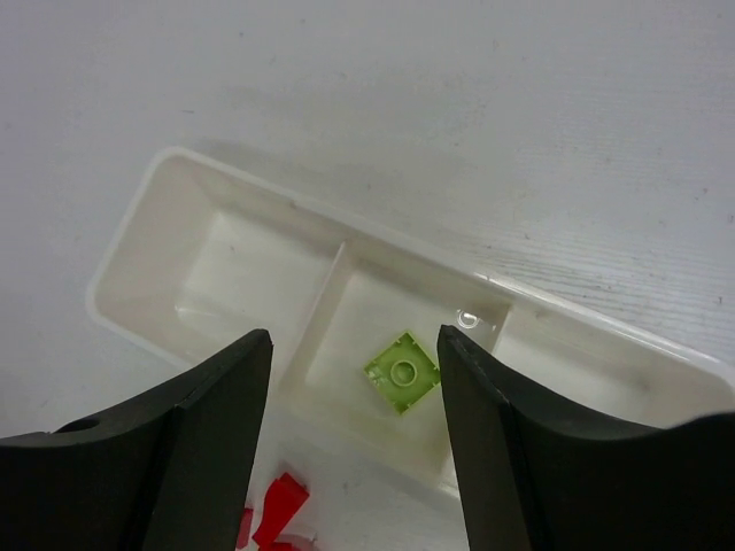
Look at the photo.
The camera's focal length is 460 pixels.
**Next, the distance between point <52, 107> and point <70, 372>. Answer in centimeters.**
19.5 centimeters

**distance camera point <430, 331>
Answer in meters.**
0.248 meters

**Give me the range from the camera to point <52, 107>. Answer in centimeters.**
33.0 centimeters

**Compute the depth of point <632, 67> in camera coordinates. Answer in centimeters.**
25.7 centimeters

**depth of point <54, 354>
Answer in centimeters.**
29.4 centimeters

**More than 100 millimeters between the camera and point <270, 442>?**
yes

